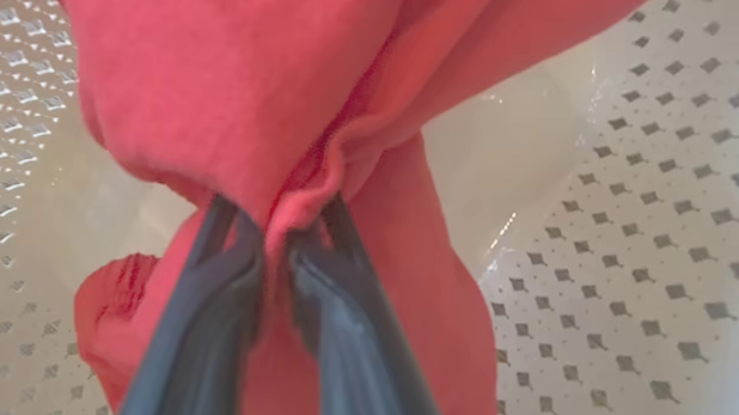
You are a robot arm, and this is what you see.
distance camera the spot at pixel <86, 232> about 23.3 centimeters
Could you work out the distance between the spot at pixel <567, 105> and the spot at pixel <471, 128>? about 4.0 centimeters
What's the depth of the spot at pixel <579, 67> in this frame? about 24.3 centimeters
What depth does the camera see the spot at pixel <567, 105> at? about 25.3 centimeters
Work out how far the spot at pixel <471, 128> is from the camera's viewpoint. about 25.4 centimeters
